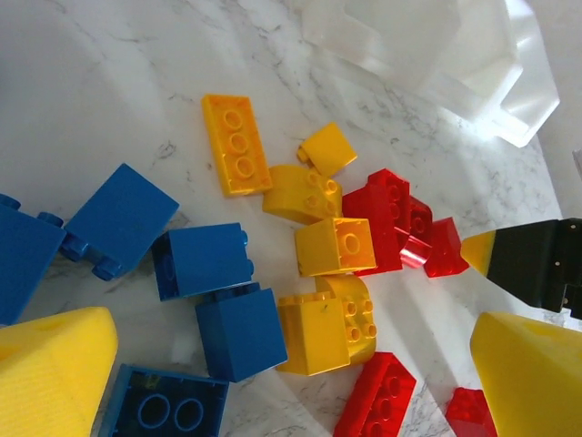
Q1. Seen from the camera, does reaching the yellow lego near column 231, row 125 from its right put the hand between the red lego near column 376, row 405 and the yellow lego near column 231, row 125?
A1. Yes.

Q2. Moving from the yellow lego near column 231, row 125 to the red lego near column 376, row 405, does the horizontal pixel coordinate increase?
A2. Yes.

